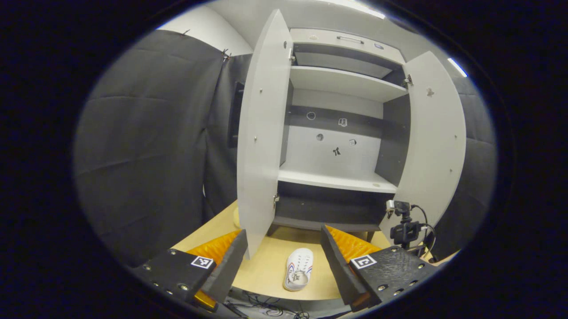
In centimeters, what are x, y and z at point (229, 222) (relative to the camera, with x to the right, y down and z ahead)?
(-26.5, 34.2, 59.6)

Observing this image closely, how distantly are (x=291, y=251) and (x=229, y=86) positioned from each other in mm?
1003

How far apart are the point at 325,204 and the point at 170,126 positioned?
1046 mm

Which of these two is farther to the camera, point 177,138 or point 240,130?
point 177,138

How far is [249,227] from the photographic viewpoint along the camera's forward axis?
0.280 metres

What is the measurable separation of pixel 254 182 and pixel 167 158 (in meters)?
0.799

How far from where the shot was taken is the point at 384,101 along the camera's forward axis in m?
0.516

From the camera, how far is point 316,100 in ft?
2.024

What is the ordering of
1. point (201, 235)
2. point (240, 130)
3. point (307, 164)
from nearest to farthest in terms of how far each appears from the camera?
point (240, 130) → point (201, 235) → point (307, 164)

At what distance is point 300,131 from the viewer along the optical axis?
665 mm

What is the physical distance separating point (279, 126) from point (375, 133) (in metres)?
0.522

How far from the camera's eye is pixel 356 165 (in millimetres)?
656

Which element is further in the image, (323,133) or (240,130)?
(323,133)

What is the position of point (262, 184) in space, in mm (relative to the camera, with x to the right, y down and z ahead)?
(-51, 64, 328)

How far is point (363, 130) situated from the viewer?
23.91 inches

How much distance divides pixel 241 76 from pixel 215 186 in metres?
0.799

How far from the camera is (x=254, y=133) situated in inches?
9.16

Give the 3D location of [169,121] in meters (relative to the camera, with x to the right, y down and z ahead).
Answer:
(-0.730, -0.287, 0.653)

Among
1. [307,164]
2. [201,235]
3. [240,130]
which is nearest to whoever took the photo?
[240,130]

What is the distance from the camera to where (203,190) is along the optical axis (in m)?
0.842

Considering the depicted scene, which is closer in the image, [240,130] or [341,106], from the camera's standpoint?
[240,130]

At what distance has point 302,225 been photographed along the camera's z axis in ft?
1.597

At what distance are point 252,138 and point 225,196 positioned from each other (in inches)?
28.91
